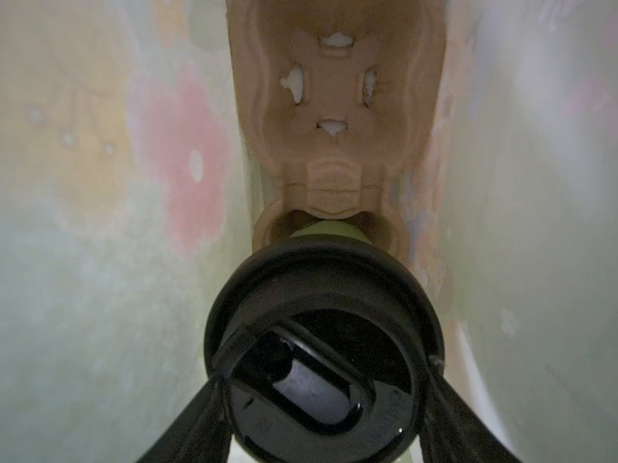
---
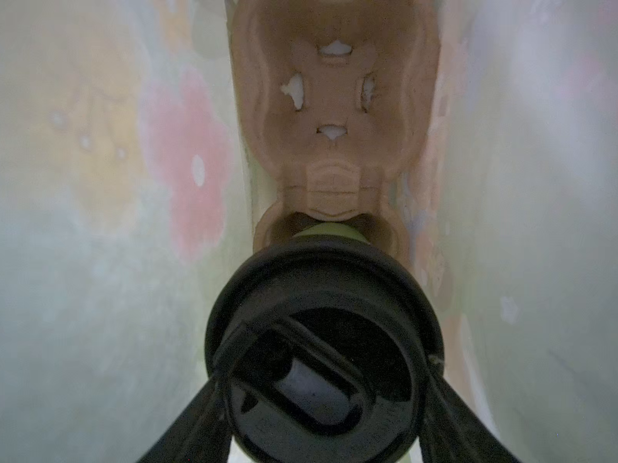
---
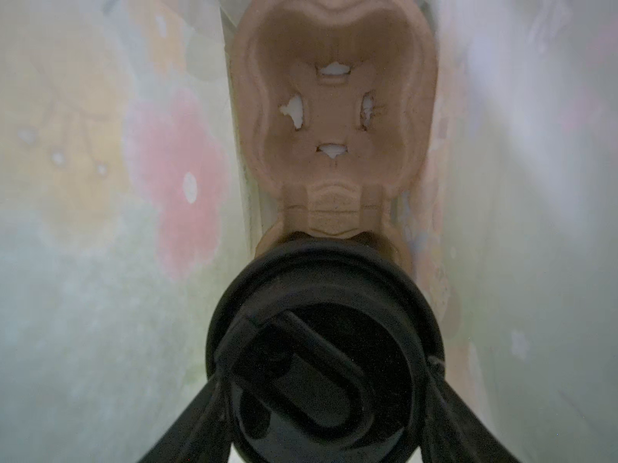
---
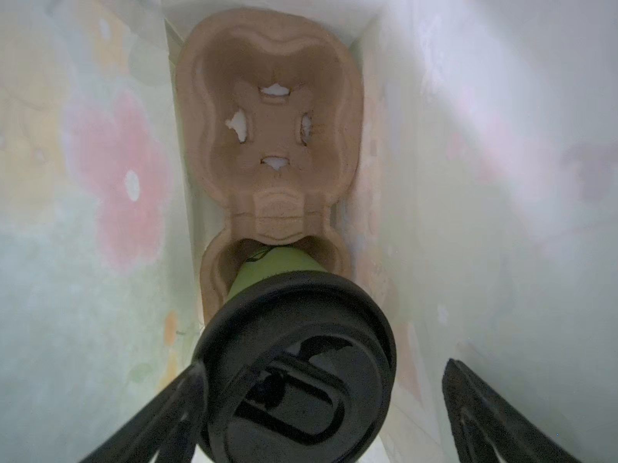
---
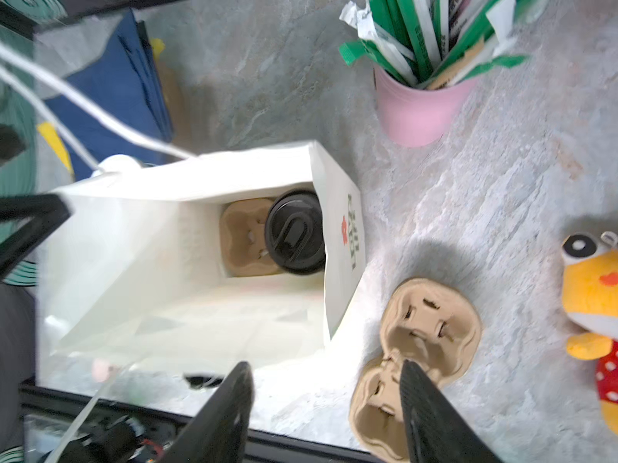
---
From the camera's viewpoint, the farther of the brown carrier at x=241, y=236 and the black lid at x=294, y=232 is the brown carrier.
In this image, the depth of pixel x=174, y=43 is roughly 19.1 inches.
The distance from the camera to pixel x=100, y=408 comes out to 21.4 inches.
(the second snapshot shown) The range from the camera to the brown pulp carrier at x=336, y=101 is 5.4 inches.
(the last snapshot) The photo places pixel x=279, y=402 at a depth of 17.2 inches.
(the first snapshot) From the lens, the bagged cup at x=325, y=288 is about 3.0 inches away.
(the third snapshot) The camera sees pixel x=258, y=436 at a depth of 3.3 inches.
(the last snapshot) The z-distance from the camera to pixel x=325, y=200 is 6.2 inches.
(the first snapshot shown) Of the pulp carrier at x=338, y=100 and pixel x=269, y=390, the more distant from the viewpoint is the pulp carrier at x=338, y=100.
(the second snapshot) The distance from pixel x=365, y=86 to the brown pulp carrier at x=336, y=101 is 0.7 inches.
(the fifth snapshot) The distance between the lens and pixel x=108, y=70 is 17.4 inches.
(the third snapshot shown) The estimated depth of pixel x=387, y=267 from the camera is 3.2 inches.
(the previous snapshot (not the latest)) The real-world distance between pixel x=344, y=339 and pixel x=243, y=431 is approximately 1.8 inches.
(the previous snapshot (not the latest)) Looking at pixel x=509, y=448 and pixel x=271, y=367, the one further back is pixel x=271, y=367.
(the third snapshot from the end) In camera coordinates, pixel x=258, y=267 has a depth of 3.4 inches.
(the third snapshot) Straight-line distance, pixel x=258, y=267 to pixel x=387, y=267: 1.6 inches.
